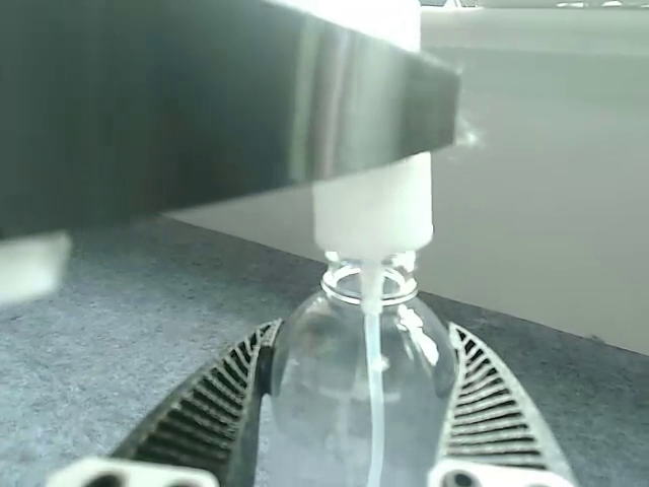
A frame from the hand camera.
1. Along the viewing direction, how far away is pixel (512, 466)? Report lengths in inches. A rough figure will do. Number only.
3
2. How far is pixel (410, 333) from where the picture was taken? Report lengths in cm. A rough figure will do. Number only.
11
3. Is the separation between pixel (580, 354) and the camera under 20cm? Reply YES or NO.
NO.
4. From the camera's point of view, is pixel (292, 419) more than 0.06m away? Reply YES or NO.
YES.
